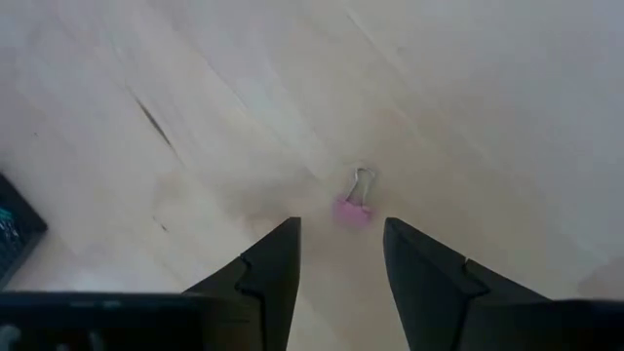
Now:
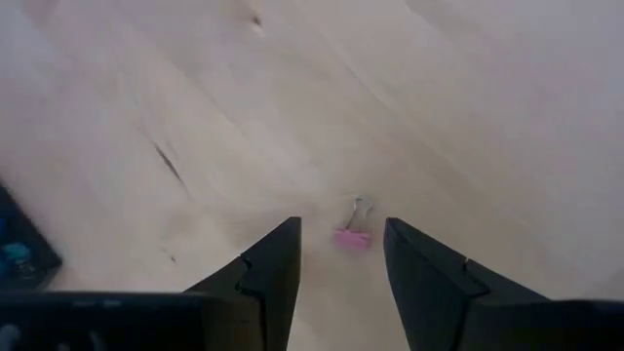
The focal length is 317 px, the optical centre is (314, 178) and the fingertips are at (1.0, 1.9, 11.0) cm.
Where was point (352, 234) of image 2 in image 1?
[353, 207]
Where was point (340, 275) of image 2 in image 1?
[340, 249]
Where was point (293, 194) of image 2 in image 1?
[291, 163]
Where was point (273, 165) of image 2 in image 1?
[270, 131]
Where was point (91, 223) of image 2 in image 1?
[74, 187]
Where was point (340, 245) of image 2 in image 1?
[341, 218]
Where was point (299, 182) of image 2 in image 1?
[298, 150]
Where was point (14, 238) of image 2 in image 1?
out of view
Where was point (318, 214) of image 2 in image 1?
[317, 184]
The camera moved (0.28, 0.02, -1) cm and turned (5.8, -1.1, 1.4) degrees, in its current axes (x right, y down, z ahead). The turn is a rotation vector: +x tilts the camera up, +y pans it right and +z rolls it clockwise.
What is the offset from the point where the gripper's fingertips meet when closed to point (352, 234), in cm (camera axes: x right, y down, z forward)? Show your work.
Match in image 1: (353, 207)
Lens distortion: small
With the camera's turn undone = (353, 207) rotated by (-5.8, 1.1, -1.4) degrees = (361, 239)
Parallax in x = 361 - 352 = 9 px, too small to triangulate
Depth ≈ 15.1 cm
Right of the camera = (x - centre x) * depth / focal length = (352 - 314) * 15.1 / 317 = 1.8 cm
Down from the camera = (y - centre y) * depth / focal length = (234 - 178) * 15.1 / 317 = 2.7 cm
From the fingertips = (right, down, depth) - fingertips = (1.8, 2.7, 15.1) - (1.0, 1.9, 11.0) = (0.8, 0.8, 4.1) cm
If I closed now, would that point be between the fingertips? no
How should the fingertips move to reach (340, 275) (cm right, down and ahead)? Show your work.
Match in image 1: (340, 249)
Lens distortion: small
With the camera's turn undone = (340, 249) rotated by (-5.8, 1.1, -1.4) degrees = (349, 283)
Parallax in x = 349 - 340 = 9 px, too small to triangulate
Depth ≈ 15.5 cm
Right of the camera = (x - centre x) * depth / focal length = (340 - 314) * 15.5 / 317 = 1.3 cm
Down from the camera = (y - centre y) * depth / focal length = (275 - 178) * 15.5 / 317 = 4.7 cm
From the fingertips = (right, down, depth) - fingertips = (1.3, 4.7, 15.5) - (1.0, 1.9, 11.0) = (0.3, 2.8, 4.5) cm
If I closed now, would that point be between the fingertips? no
